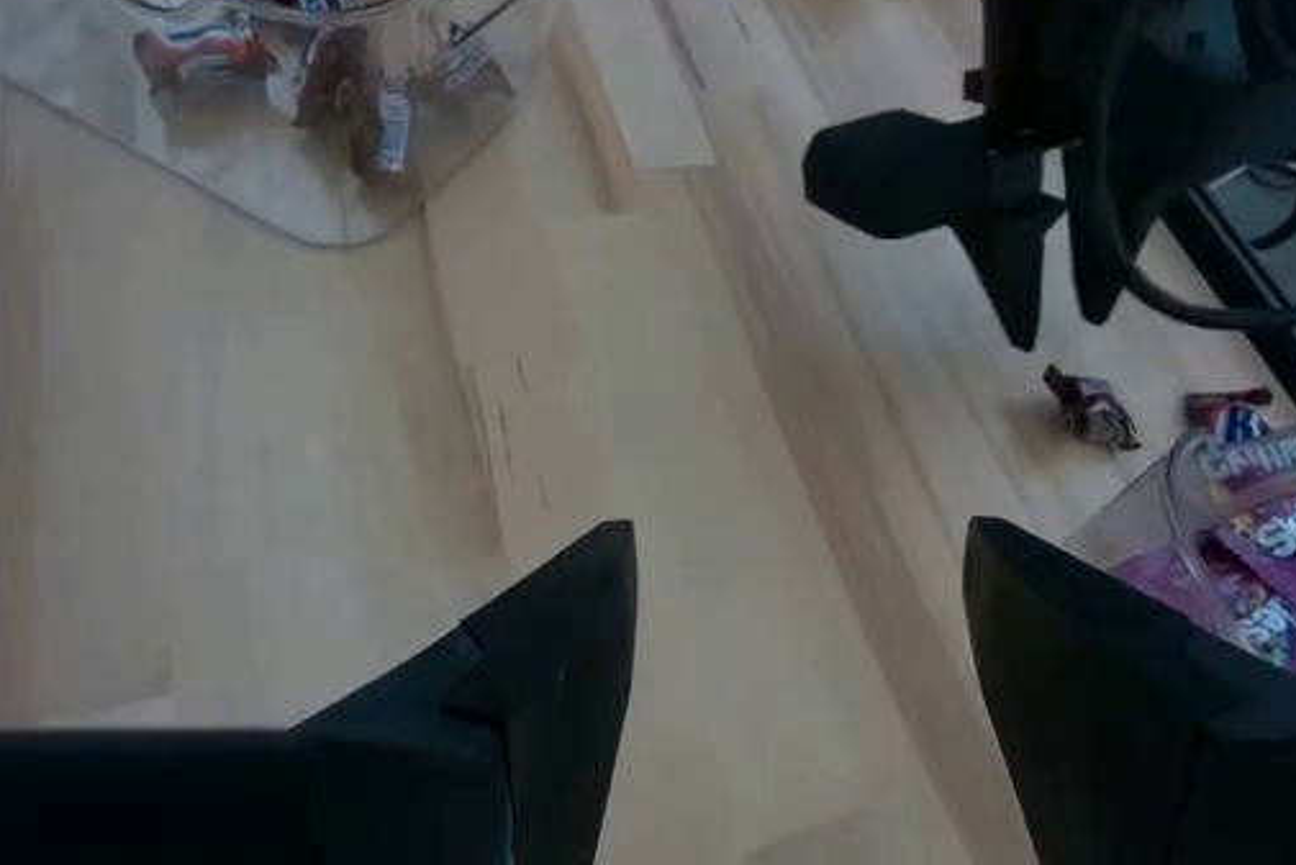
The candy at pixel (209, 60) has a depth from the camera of 12 inches.
